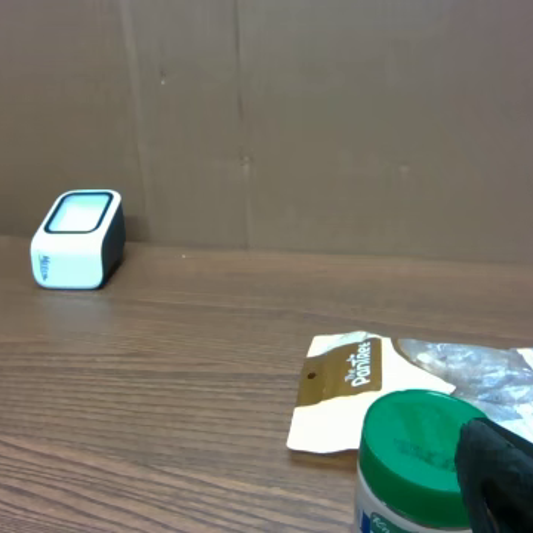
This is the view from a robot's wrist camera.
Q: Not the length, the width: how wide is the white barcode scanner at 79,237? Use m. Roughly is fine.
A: About 0.11 m
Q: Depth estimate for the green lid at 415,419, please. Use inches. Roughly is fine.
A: About 9 in
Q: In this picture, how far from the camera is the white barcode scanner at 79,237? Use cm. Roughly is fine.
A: About 56 cm
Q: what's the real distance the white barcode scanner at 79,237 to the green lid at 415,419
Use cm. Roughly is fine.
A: About 43 cm
